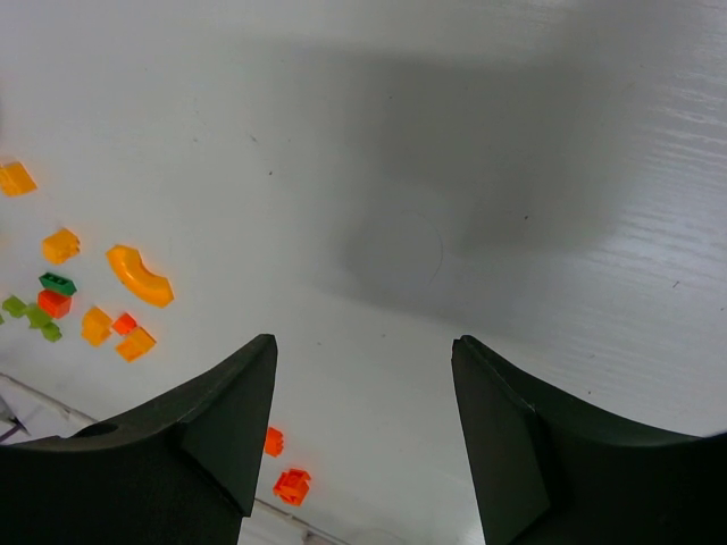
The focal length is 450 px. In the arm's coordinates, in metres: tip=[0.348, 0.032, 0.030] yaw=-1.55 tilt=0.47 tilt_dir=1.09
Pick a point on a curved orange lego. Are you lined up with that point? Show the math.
Curved orange lego: pixel (152, 288)
Where the gripper would land: (410, 269)
Gap right in the image ~ -0.152 m
Gap up in the image ~ -0.052 m
Image right, in the arm's axes = (cos(yaw), sin(yaw)) = (cos(-1.55), sin(-1.55)) = (0.021, -1.000)
Image up, in the arm's axes = (-sin(yaw), cos(yaw)) = (1.000, 0.021)
Move = gap right * image right + gap up * image up = -0.152 * (0.021, -1.000) + (-0.052) * (1.000, 0.021) = (-0.055, 0.151) m
Target = tip + move = (0.348, 0.032) + (-0.055, 0.151) = (0.293, 0.183) m
Distance to move = sqrt((-0.055)**2 + 0.151**2) = 0.161 m
Lined up (within 0.02 m)? 0.161 >= 0.02, so no
